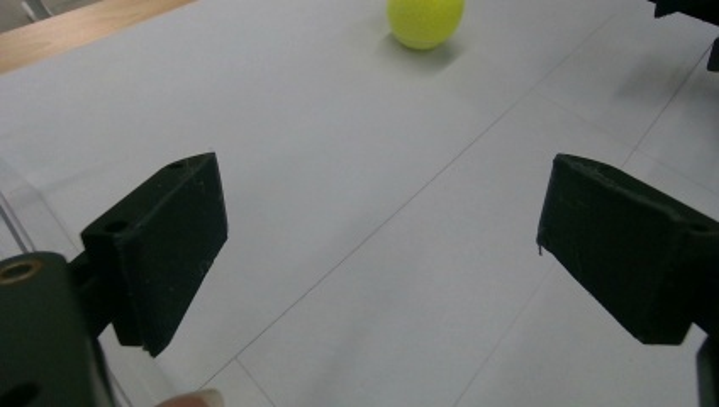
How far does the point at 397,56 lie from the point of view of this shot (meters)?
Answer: Roughly 0.331m.
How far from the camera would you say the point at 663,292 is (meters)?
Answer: Roughly 0.065m.
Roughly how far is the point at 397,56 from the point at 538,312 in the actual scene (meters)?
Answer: Roughly 0.239m.
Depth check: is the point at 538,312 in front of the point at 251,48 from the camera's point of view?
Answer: Yes.
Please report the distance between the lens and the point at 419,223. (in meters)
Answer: Roughly 0.235m.
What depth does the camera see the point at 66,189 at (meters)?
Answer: Roughly 0.229m.
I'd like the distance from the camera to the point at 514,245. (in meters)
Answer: Roughly 0.231m.
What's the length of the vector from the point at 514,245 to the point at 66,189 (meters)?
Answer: Roughly 0.283m.
